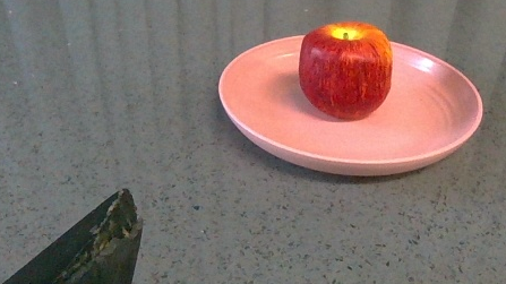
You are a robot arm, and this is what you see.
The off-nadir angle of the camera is 55°.
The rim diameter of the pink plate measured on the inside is 18.5 cm.
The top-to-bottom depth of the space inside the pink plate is 2.3 cm.
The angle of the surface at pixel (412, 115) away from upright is 85°.
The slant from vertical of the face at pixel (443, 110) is 64°.
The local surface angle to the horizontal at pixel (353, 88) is 87°.
